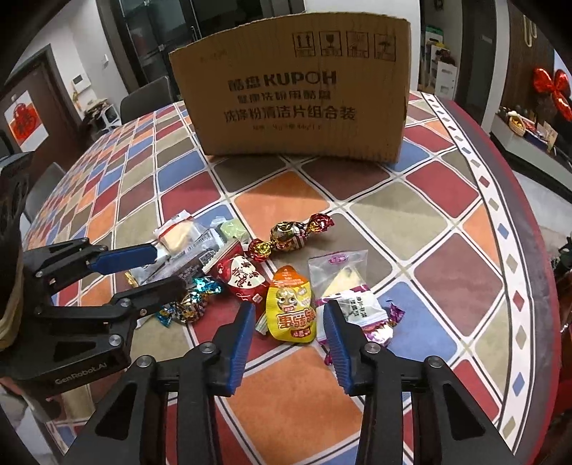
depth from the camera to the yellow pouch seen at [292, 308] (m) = 0.122
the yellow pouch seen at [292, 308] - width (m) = 0.027
